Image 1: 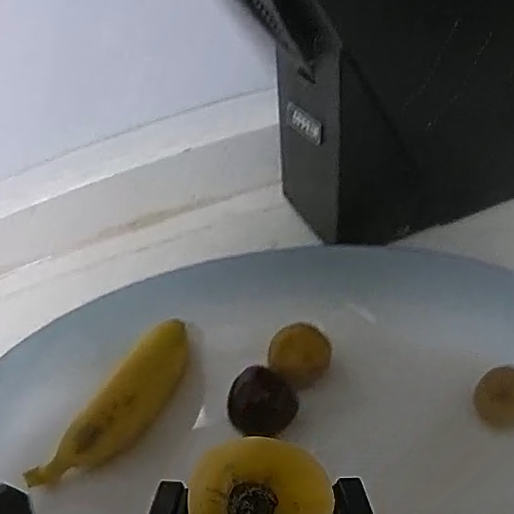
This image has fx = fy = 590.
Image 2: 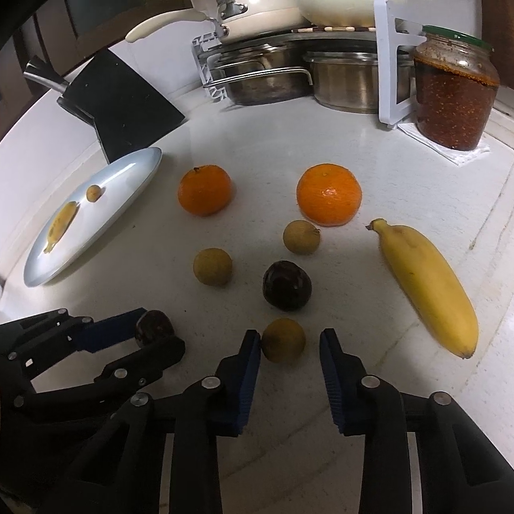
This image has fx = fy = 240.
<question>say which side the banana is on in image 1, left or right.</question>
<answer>left</answer>
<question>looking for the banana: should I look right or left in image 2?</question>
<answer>right</answer>
